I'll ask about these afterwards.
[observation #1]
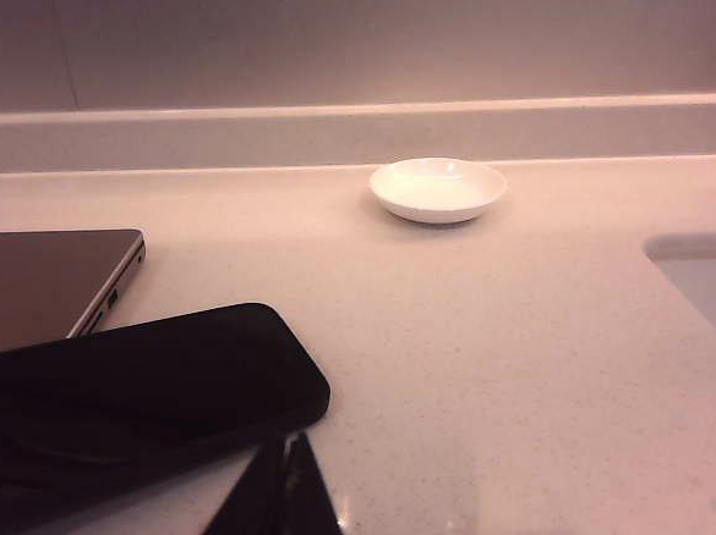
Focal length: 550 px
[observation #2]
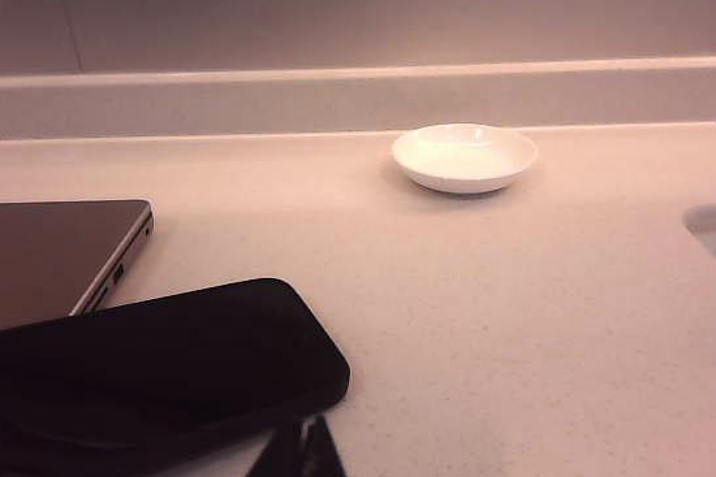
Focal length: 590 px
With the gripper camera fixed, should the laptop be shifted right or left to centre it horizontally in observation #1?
Right.

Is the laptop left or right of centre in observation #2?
Left.

